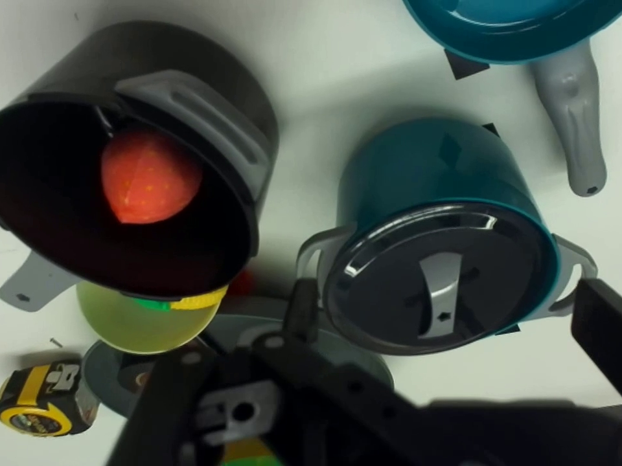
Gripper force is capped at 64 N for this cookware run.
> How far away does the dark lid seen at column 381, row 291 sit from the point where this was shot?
23 cm
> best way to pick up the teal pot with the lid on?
By its side handles, kept level
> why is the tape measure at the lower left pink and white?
It's actually yellow and black, not pink and white.
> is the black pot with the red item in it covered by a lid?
No, that pot is open.
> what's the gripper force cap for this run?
64 N
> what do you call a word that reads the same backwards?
A palindrome
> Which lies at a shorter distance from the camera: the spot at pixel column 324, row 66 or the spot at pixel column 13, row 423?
the spot at pixel column 324, row 66
